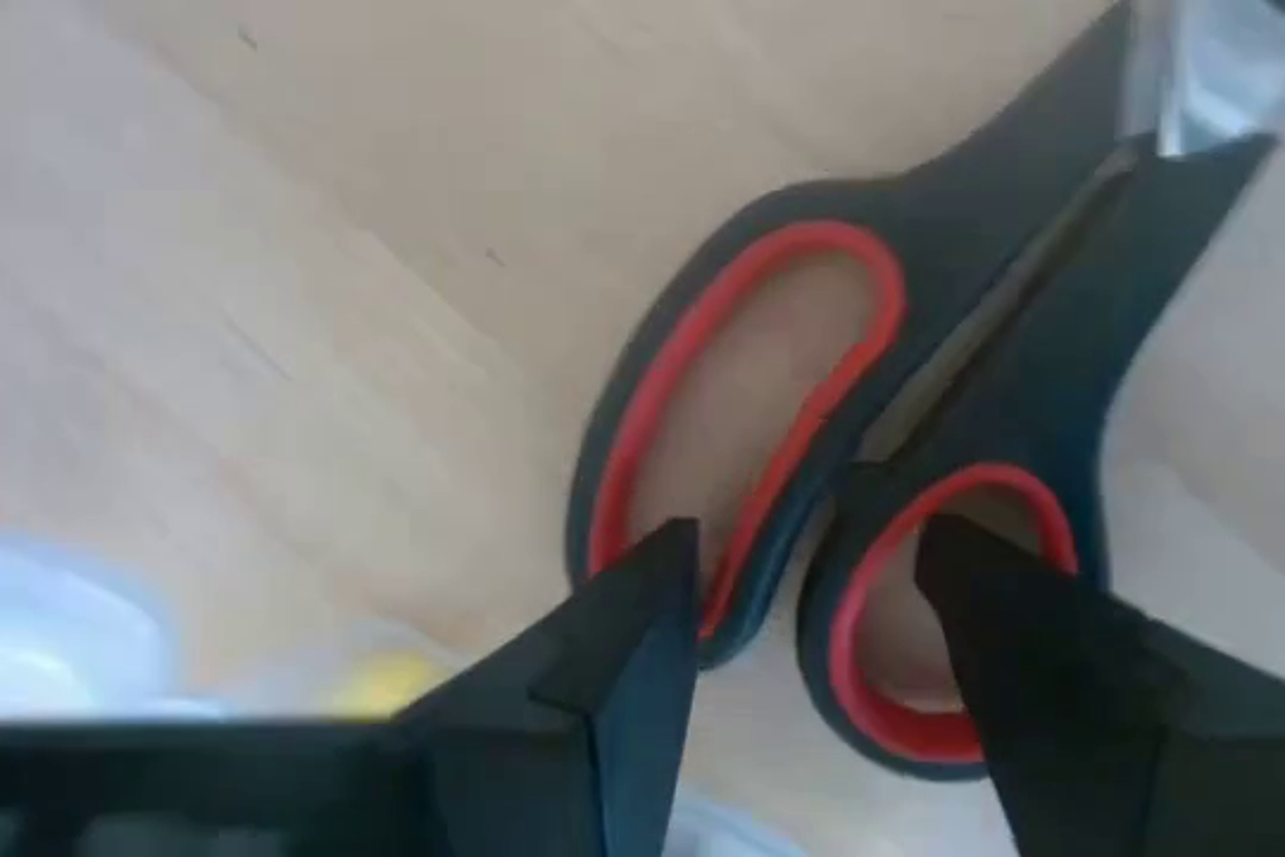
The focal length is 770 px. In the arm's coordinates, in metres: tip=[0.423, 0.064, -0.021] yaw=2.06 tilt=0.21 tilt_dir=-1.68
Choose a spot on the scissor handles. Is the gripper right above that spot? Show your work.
Scissor handles: at (776, 408)
Spot straight below the gripper: (825, 558)
Offset right in the image ≈ -0.006 m
Offset up in the image ≈ 0.023 m
Image right, in the arm's axes = (cos(yaw), sin(yaw)) = (cos(2.06), sin(2.06)) = (-0.470, 0.883)
Image up, in the arm's axes = (-sin(yaw), cos(yaw)) = (-0.883, -0.470)
Move = offset right · image right + offset up · image up = -0.006 · (-0.470, 0.883) + 0.023 · (-0.883, -0.470) = (-0.017, -0.016) m
Target = tip + move = (0.423, 0.064) + (-0.017, -0.016) = (0.406, 0.048) m
Distance to move = √((-0.017)² + (-0.016)²) = 0.023 m
Lined up (within 0.02 m)? 0.023 ≥ 0.02, so no
